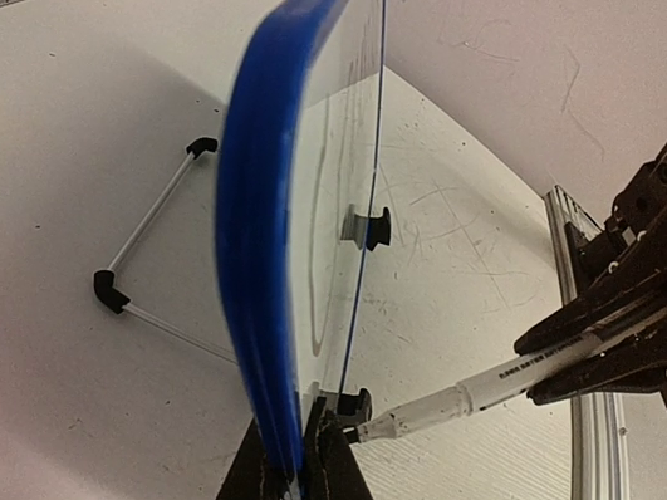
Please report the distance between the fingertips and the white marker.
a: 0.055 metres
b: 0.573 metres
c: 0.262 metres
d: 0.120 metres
a: 0.055 metres
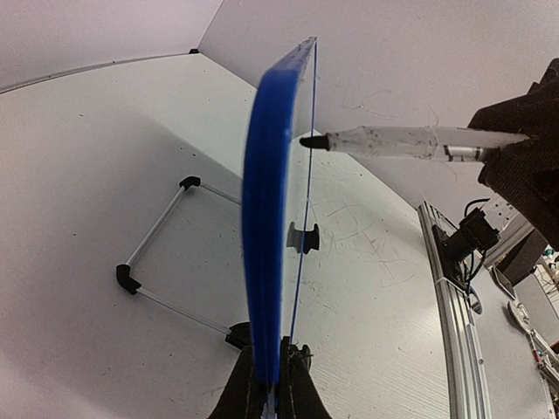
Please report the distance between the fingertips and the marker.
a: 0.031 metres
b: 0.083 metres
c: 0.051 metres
b: 0.083 metres
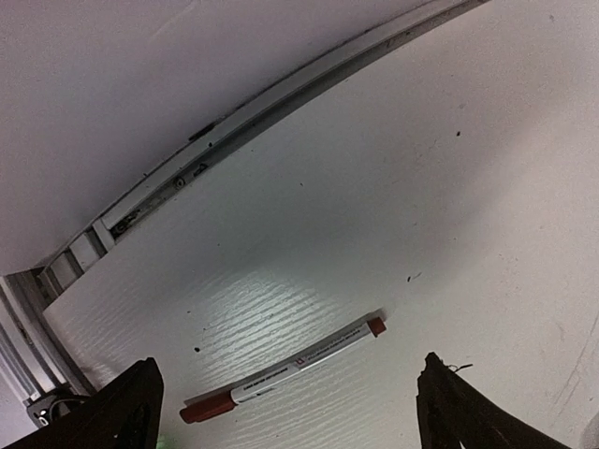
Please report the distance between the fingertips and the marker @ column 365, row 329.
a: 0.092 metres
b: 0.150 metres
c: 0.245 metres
a: 0.092 metres
